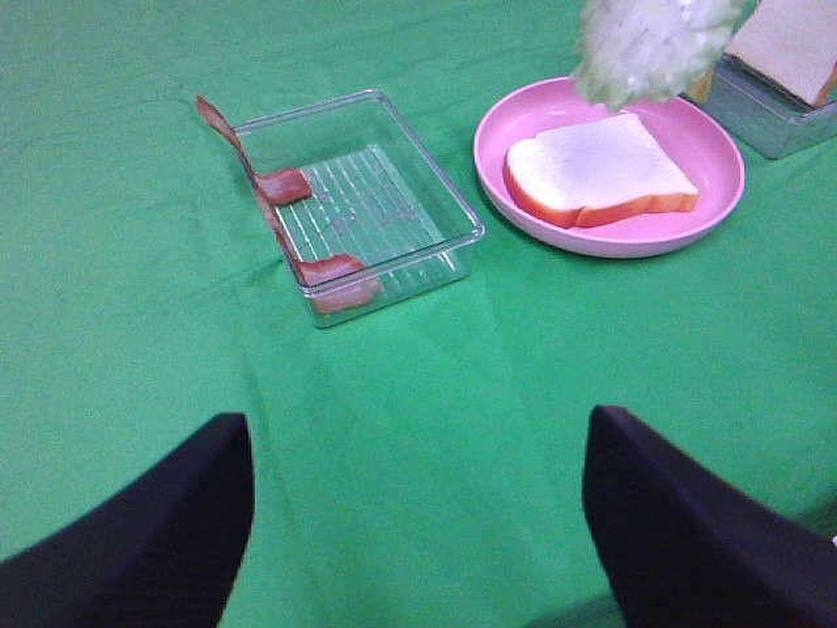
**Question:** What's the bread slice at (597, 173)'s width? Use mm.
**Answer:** 132 mm.

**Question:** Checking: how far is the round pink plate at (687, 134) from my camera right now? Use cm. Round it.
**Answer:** 55 cm.

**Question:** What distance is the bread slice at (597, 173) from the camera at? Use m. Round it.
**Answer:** 0.51 m.

